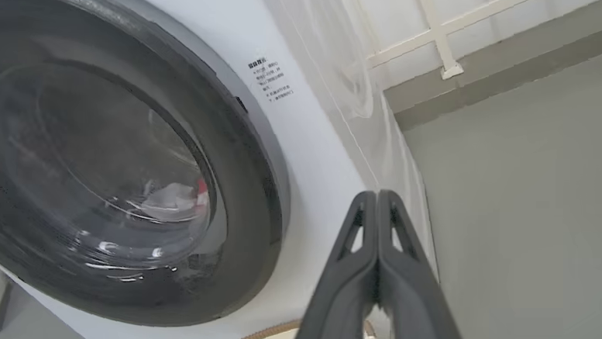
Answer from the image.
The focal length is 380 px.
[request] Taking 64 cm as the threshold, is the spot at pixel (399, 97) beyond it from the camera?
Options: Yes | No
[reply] Yes
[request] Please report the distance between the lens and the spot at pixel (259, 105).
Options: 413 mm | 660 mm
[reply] 413 mm
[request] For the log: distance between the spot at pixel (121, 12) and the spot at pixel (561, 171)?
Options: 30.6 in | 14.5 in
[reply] 30.6 in
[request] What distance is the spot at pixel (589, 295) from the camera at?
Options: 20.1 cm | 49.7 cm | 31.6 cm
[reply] 49.7 cm
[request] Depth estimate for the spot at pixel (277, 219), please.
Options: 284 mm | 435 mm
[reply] 435 mm
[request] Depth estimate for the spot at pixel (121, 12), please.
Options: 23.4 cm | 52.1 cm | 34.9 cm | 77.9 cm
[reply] 34.9 cm
